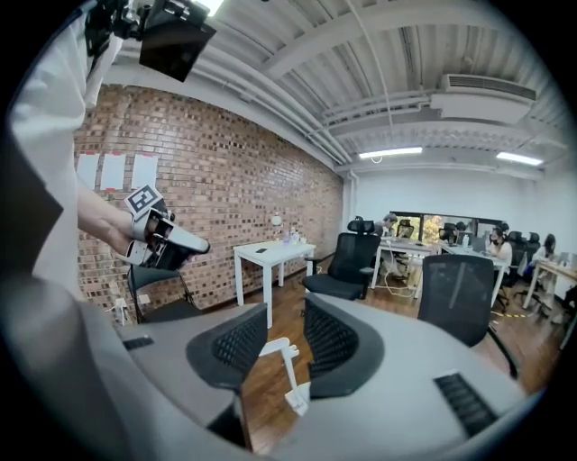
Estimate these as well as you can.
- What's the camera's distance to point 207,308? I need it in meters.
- 1.308 m
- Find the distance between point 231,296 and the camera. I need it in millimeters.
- 1539 mm
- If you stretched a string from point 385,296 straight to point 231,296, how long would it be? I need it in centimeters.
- 215.4 cm
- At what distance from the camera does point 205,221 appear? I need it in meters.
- 1.270 m
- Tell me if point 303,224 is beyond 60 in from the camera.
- yes
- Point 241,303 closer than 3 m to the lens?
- yes
